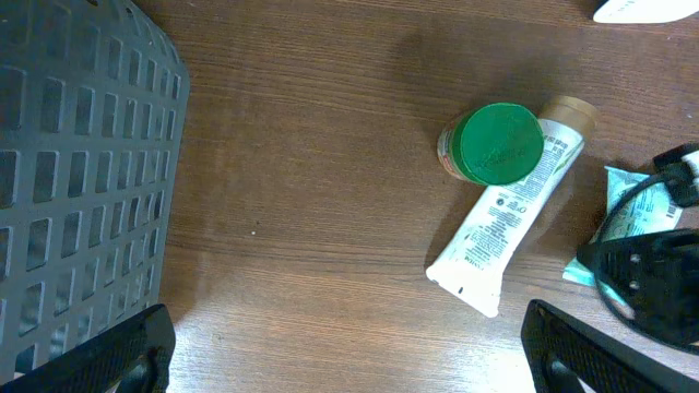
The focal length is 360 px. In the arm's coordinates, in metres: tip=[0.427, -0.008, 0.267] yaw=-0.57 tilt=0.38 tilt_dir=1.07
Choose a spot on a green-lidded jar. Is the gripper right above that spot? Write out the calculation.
Green-lidded jar: at (492, 140)
Spot straight below the gripper: (356, 209)
Error right in the image ~ 0.105 m
Error up in the image ~ 0.065 m
Image right, in the arm's axes = (cos(yaw), sin(yaw)) = (cos(-0.57), sin(-0.57)) = (0.842, -0.540)
Image up, in the arm's axes = (-sin(yaw), cos(yaw)) = (0.540, 0.842)
Move = error right * image right + error up * image up = 0.105 * (0.842, -0.540) + 0.065 * (0.540, 0.842) = (0.124, -0.002) m
New position = tip + move = (0.427, -0.008) + (0.124, -0.002) = (0.551, -0.010) m
Distance to move = sqrt(0.124**2 + (-0.002)**2) = 0.124 m
Lined up (within 0.02 m)? 0.124 >= 0.02, so no
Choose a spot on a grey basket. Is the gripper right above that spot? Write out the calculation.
Grey basket: at (95, 78)
Spot straight below the gripper: (356, 209)
Error right in the image ~ -0.151 m
Error up in the image ~ 0.092 m
Image right, in the arm's axes = (cos(yaw), sin(yaw)) = (cos(-0.57), sin(-0.57)) = (0.842, -0.540)
Image up, in the arm's axes = (-sin(yaw), cos(yaw)) = (0.540, 0.842)
Move = error right * image right + error up * image up = -0.151 * (0.842, -0.540) + 0.092 * (0.540, 0.842) = (-0.077, 0.159) m
New position = tip + move = (0.427, -0.008) + (-0.077, 0.159) = (0.350, 0.151) m
Distance to move = sqrt((-0.077)**2 + 0.159**2) = 0.177 m
Lined up (within 0.02 m)? 0.177 >= 0.02, so no
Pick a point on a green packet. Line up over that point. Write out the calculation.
Green packet: at (651, 213)
Spot straight below the gripper: (356, 209)
Error right in the image ~ 0.266 m
Error up in the image ~ 0.006 m
Image right, in the arm's axes = (cos(yaw), sin(yaw)) = (cos(-0.57), sin(-0.57)) = (0.842, -0.540)
Image up, in the arm's axes = (-sin(yaw), cos(yaw)) = (0.540, 0.842)
Move = error right * image right + error up * image up = 0.266 * (0.842, -0.540) + 0.006 * (0.540, 0.842) = (0.227, -0.139) m
New position = tip + move = (0.427, -0.008) + (0.227, -0.139) = (0.654, -0.147) m
Distance to move = sqrt(0.227**2 + (-0.139)**2) = 0.266 m
Lined up to begin with (within 0.02 m)? 0.266 >= 0.02, so no
